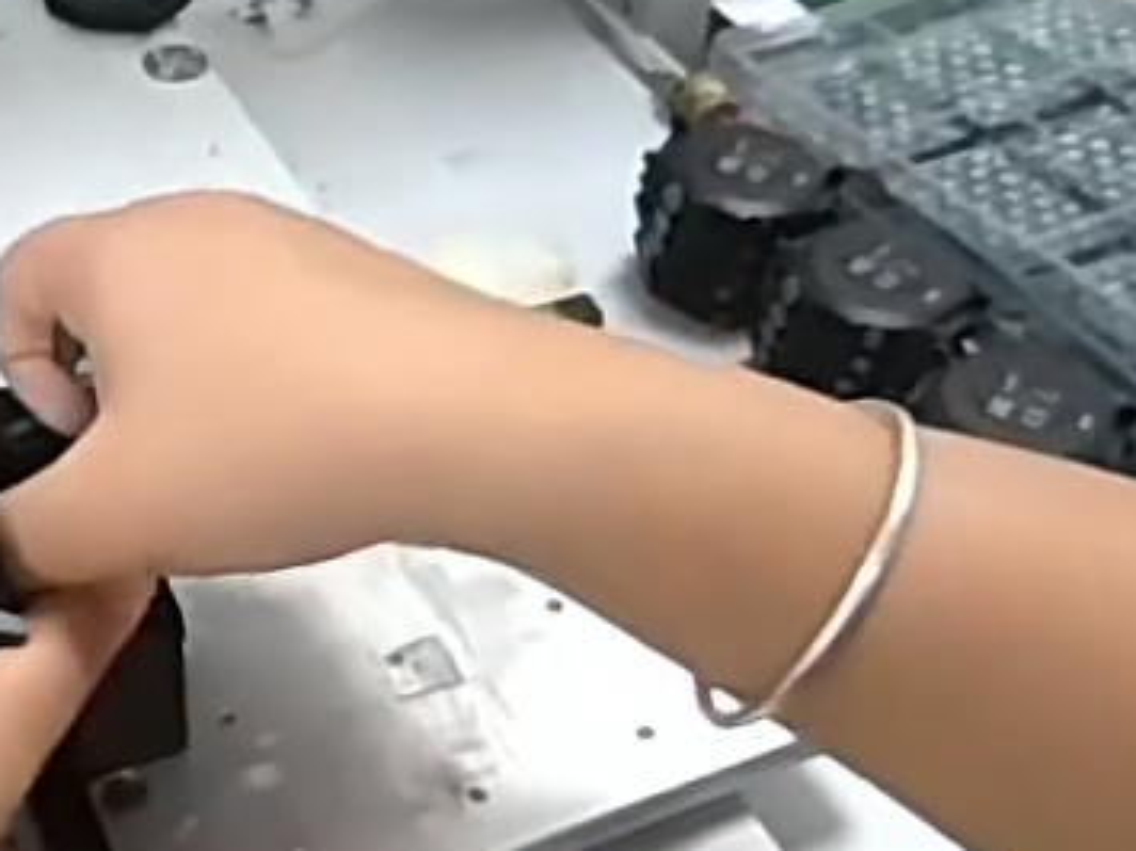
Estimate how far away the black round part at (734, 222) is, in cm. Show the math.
Opposite edges: (778, 130), (659, 310)
Physical span ≈ 6.4 cm
Apparent span = √((778 − 659)² + (310 − 130)²) = 216 px
Focal length ≈ 1900 px
Depth = focal length × physical span ÷ apparent span = 1900 × 6.4 ÷ 216 = 56.3 cm
